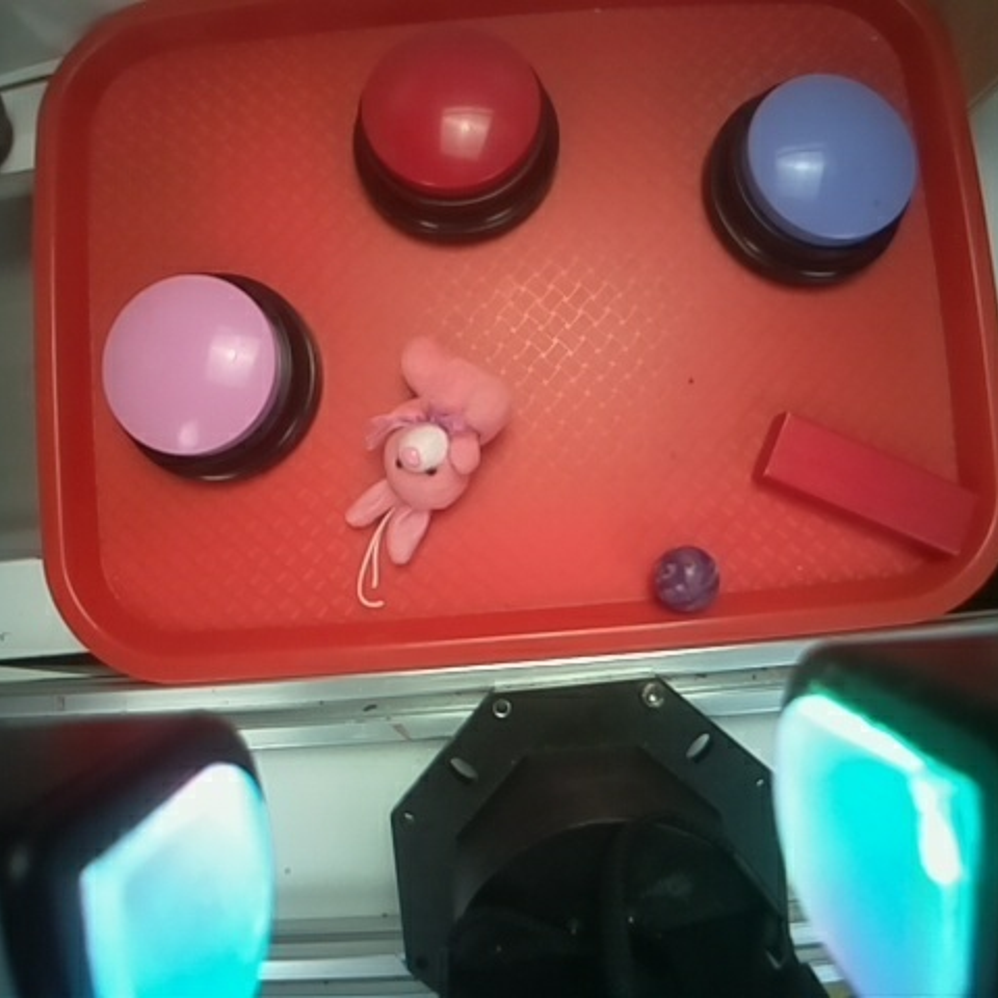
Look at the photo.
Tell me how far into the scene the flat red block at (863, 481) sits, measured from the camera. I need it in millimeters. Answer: Close to 279 millimeters.
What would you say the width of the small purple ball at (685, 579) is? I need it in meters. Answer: Probably around 0.027 meters.
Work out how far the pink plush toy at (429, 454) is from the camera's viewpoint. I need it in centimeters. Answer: I'd say 25.3 centimeters.
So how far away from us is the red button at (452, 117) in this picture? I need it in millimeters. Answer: Maybe 255 millimeters.
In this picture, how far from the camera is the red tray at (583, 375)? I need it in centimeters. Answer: Roughly 28.9 centimeters.
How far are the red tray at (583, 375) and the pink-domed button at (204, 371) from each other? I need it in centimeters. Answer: Roughly 14.9 centimeters.
